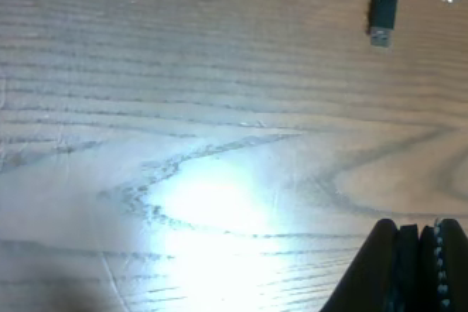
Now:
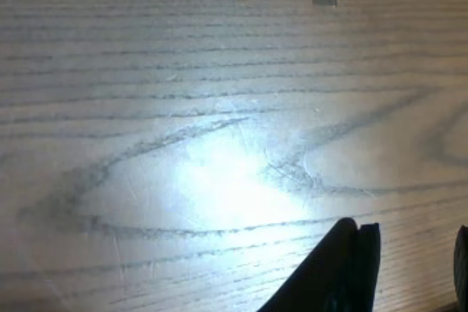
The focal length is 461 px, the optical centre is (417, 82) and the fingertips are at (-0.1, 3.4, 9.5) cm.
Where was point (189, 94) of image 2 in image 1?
[256, 108]
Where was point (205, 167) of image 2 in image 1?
[256, 174]
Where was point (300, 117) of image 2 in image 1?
[340, 140]
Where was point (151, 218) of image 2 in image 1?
[202, 214]
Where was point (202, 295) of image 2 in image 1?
[229, 296]
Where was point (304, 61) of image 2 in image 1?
[352, 91]
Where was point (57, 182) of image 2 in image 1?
[135, 171]
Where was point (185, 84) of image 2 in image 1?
[255, 99]
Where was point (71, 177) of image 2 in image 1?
[147, 168]
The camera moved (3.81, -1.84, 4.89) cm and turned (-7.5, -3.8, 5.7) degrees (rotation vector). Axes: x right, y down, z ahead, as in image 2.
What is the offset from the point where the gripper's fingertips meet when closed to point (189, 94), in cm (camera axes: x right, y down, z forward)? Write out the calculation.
In image 1: (256, 108)
Lens distortion: small
With the camera's turn undone = (256, 108) rotated by (7.5, 3.8, -5.7) degrees = (290, 62)
Shift in x = 290 - 189 = 101 px
Pixels from centre = 290 - 417 = -127 px
Depth = (focal length * move right - pixels from centre * move ahead) / shift = (461 * 3.81 - (-127) * 4.89) / 101 = (1756.41 - (-621.03)) / 101 = 2377.44 / 101 = 23.5 cm
Right of the camera = (x - centre x) * depth / focal length = (189 - 417) * 23.5 / 461 = -11.6 cm
Down from the camera = (y - centre y) * depth / focal length = (94 - 82) * 23.5 / 461 = 0.6 cm
From the fingertips = (right, down, depth) - fingertips = (-11.6, 0.6, 23.5) - (-0.1, 3.4, 9.5) = (-11.5, -2.8, 14.0) cm
Would the fingertips close on that exact spot? no
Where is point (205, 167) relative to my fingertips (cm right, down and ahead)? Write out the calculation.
In image 1: (256, 174)
Lens distortion: small
With the camera's turn undone = (256, 174) rotated by (7.5, 3.8, -5.7) degrees = (299, 125)
Shift in x = 299 - 205 = 94 px
Pixels from centre = 299 - 417 = -118 px
Depth = (focal length * move right - pixels from centre * move ahead) / shift = (461 * 3.81 - (-118) * 4.89) / 94 = (1756.41 - (-577.02)) / 94 = 2333.43 / 94 = 24.8 cm
Right of the camera = (x - centre x) * depth / focal length = (205 - 417) * 24.8 / 461 = -11.4 cm
Down from the camera = (y - centre y) * depth / focal length = (167 - 82) * 24.8 / 461 = 4.6 cm
From the fingertips = (right, down, depth) - fingertips = (-11.4, 4.6, 24.8) - (-0.1, 3.4, 9.5) = (-11.3, 1.2, 15.3) cm
Would the fingertips close on that exact spot? no
